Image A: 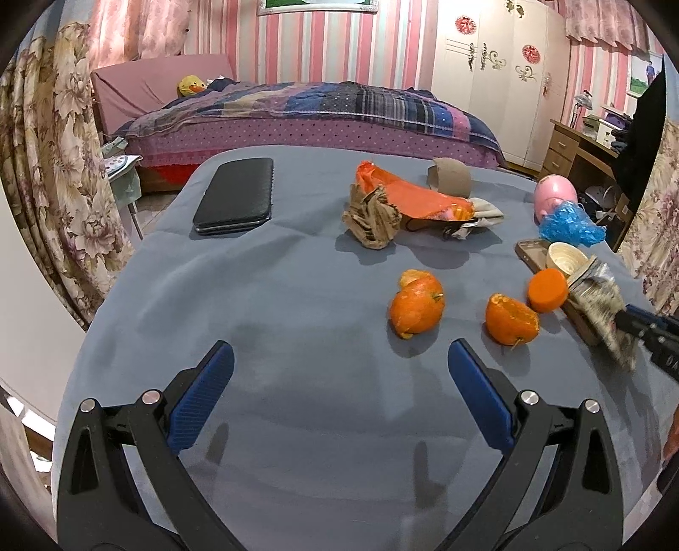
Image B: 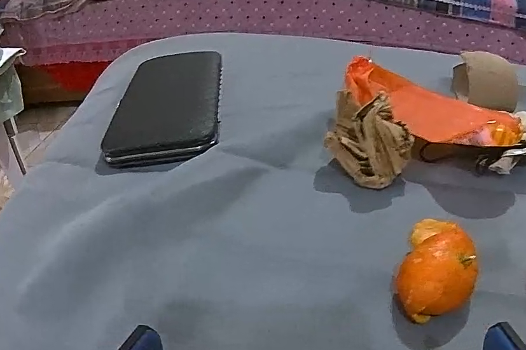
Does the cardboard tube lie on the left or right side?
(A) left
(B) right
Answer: (B) right
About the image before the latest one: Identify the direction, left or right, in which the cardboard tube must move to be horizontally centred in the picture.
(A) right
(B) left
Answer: (B) left
